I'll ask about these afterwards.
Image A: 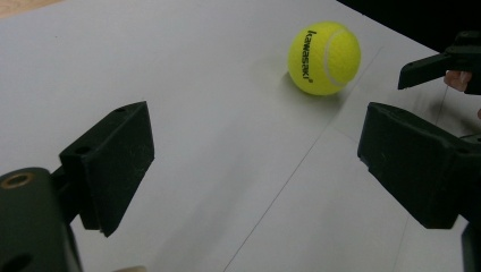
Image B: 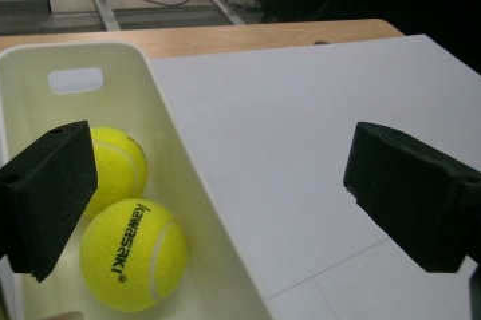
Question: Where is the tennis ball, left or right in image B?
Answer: Left

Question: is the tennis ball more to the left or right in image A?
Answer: Right

